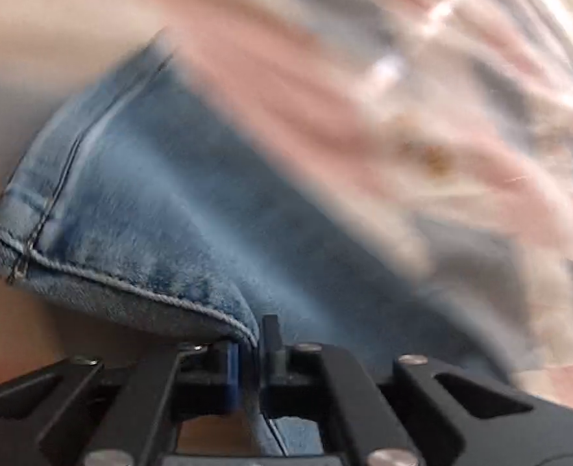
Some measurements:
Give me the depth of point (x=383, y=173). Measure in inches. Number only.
13.2

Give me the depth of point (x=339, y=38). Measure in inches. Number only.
13.9

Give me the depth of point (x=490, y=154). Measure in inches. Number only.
17.4

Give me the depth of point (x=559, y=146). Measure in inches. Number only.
24.2

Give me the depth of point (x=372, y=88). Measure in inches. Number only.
14.1

